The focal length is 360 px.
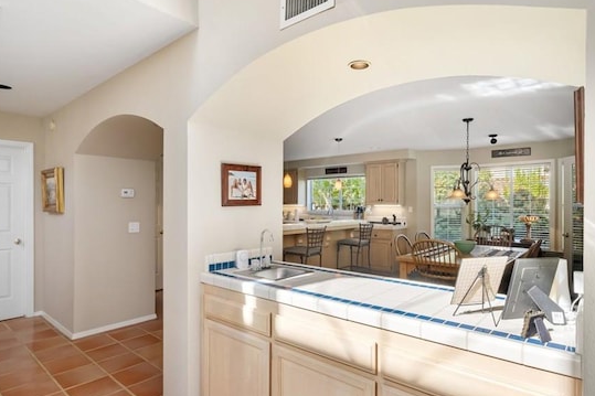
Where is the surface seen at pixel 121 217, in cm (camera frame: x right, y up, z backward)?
(-200, -23, -418)

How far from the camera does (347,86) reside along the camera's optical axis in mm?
2306

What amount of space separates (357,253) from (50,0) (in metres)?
6.44

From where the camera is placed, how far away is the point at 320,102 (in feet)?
8.26

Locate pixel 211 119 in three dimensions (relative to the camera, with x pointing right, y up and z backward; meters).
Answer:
(-0.58, 0.52, -2.48)

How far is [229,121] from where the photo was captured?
8.43ft

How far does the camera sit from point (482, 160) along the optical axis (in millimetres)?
7249

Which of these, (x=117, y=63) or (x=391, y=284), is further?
(x=117, y=63)

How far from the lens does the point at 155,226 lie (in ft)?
15.0

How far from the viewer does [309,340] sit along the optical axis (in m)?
1.76

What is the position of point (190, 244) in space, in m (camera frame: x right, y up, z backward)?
(-0.70, -0.31, -2.39)

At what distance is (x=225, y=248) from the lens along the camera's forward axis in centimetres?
260

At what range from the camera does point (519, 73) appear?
179 centimetres

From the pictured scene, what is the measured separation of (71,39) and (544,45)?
271 cm

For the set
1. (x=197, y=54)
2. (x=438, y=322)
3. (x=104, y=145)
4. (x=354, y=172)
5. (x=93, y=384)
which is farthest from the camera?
(x=354, y=172)

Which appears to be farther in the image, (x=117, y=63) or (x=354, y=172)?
(x=354, y=172)

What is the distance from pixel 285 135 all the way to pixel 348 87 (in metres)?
0.79

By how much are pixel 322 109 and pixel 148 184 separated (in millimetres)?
2686

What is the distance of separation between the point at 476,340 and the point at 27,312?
17.2 ft

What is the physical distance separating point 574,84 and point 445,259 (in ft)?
8.13

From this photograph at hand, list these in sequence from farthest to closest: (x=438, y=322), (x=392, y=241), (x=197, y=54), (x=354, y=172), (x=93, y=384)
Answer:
1. (x=354, y=172)
2. (x=392, y=241)
3. (x=93, y=384)
4. (x=197, y=54)
5. (x=438, y=322)

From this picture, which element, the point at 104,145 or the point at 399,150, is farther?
the point at 399,150

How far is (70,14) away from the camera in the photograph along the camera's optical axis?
2.17m
